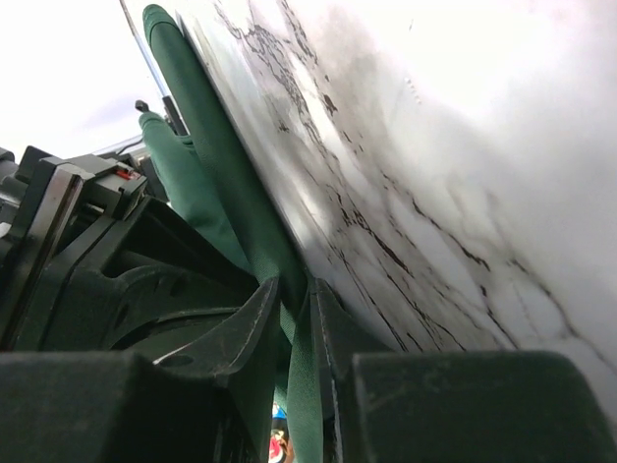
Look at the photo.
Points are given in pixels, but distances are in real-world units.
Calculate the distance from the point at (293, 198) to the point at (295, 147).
about 2.8cm

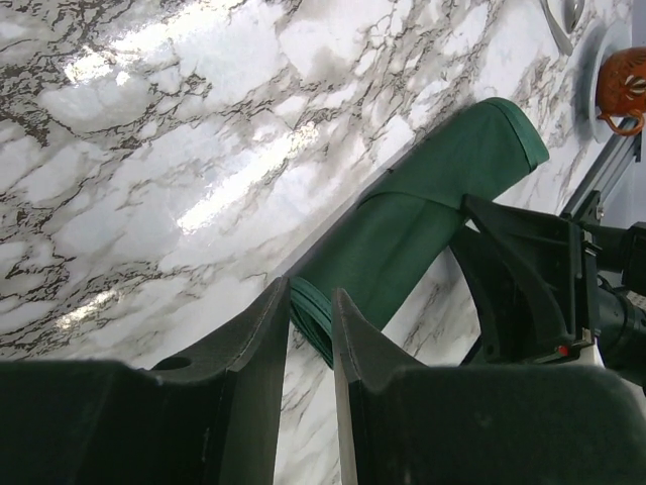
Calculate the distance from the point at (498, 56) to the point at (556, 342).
about 25.6cm

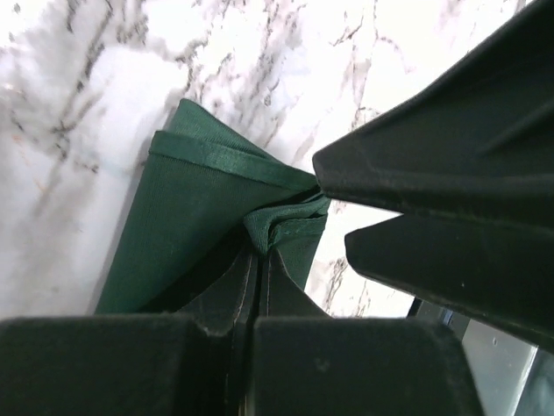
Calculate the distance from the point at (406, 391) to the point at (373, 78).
about 19.6cm

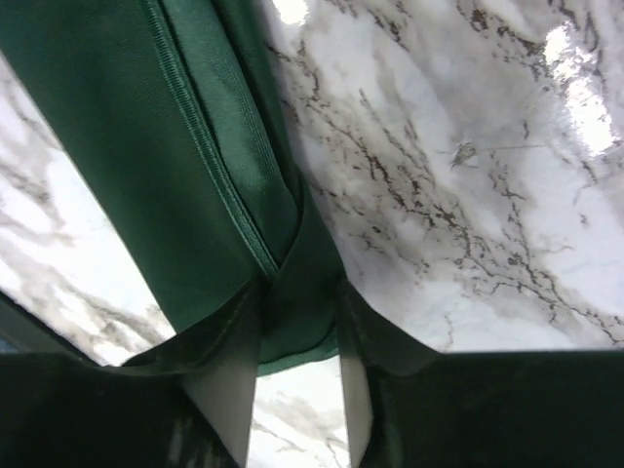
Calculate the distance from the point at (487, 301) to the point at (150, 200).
about 12.5cm

